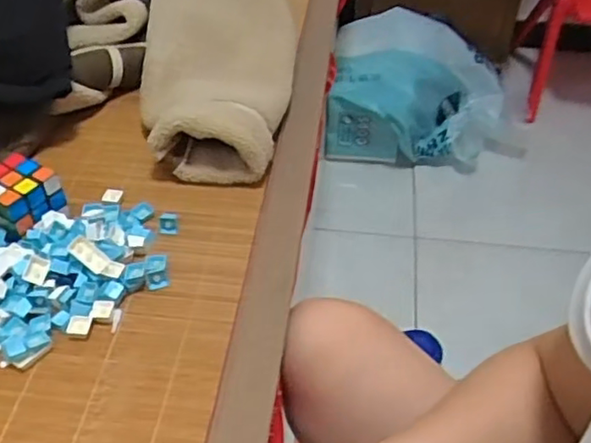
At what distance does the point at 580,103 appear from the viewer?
1751 mm

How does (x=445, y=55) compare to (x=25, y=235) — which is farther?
(x=445, y=55)

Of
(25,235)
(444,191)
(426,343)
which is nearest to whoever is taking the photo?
(25,235)

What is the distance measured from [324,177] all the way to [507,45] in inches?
28.50

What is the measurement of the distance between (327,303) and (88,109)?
40.1 centimetres

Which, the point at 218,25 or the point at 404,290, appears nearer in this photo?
the point at 218,25

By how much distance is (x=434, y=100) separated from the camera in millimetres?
1479

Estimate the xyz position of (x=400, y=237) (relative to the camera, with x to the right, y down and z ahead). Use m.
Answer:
(0.222, 0.034, 1.309)

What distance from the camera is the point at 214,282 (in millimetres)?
585

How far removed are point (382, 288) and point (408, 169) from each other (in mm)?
325

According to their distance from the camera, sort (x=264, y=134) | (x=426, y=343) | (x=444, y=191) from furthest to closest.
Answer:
1. (x=444, y=191)
2. (x=426, y=343)
3. (x=264, y=134)

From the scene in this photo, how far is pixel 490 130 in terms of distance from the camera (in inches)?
59.48

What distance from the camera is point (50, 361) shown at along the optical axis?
20.39 inches

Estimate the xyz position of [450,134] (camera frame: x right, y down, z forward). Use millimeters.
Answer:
(365, -205, 1467)

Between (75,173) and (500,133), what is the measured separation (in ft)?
3.74

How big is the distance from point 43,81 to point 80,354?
326 mm

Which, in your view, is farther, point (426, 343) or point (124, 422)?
point (426, 343)

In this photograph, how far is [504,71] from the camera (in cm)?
167.4

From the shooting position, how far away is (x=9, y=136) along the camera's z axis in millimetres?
714

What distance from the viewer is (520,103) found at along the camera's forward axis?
65.34 inches

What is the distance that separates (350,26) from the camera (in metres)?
1.46

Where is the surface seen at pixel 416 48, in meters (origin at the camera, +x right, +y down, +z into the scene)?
(0.293, -0.420, 1.520)

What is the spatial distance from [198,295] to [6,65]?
0.33m
